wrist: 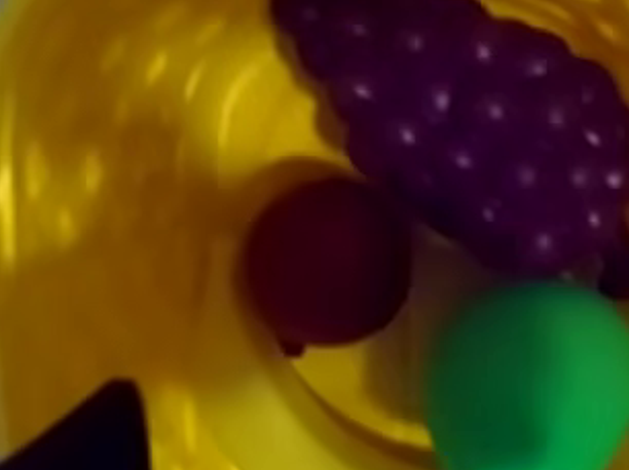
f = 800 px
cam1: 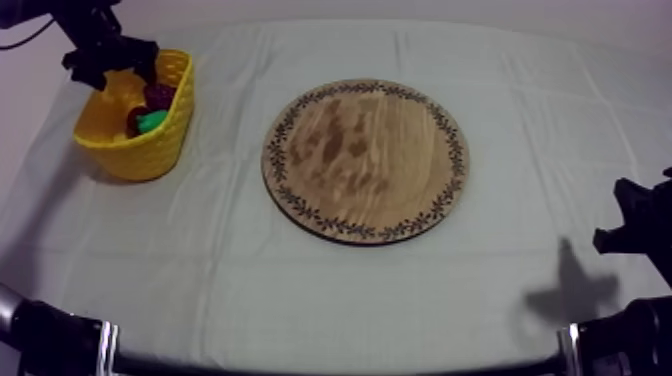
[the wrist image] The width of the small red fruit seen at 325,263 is two inches.
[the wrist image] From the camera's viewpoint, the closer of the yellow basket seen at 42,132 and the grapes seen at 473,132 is the yellow basket.
